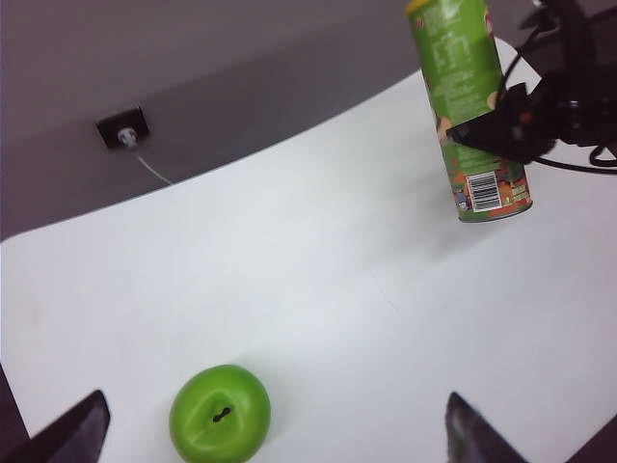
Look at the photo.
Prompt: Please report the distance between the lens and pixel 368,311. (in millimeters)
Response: 455mm

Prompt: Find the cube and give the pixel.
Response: not in this picture

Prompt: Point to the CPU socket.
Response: not in frame

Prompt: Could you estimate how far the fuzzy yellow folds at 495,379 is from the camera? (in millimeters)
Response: can't see any fuzzy yellow folds

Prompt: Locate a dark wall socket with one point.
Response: 122,125

